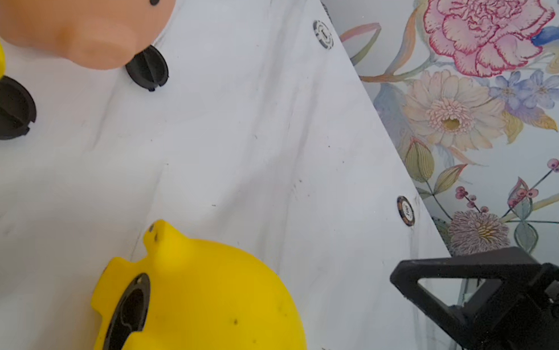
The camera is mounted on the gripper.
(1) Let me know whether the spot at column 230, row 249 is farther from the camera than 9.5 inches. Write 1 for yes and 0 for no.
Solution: 0
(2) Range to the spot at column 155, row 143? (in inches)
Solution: 10.4 inches
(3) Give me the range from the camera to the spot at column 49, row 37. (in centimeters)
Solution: 17.7 centimeters
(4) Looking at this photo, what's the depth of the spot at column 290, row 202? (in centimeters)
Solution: 36.5 centimeters
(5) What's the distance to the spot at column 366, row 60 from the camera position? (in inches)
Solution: 26.0 inches
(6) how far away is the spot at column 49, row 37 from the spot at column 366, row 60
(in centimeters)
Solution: 55.2 centimeters
